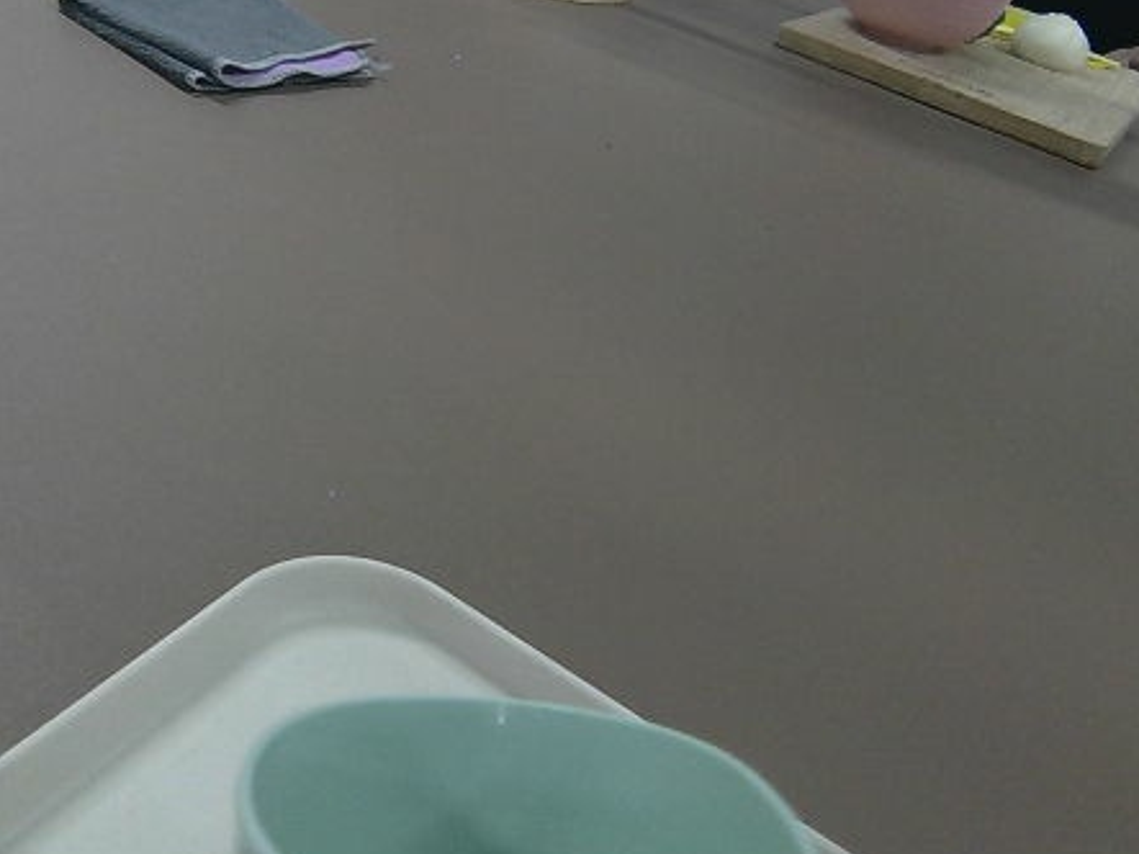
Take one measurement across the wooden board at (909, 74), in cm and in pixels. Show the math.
True span: about 25.0 cm
Edge pixels: (786, 48), (1130, 123)
Span in the image = sqrt((1130 - 786)^2 + (123 - 48)^2) = 352 px
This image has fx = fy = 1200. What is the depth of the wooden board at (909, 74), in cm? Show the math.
Depth = focal length * true span / span in the image = 1200 * 25.0 / 352 = 85.2 cm
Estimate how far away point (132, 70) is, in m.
0.56
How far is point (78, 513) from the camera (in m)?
0.30
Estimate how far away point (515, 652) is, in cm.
27.5
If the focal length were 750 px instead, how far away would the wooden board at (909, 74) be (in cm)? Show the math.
Depth = focal length * true span / span in the image = 750 * 25.0 / 352 = 53.3 cm
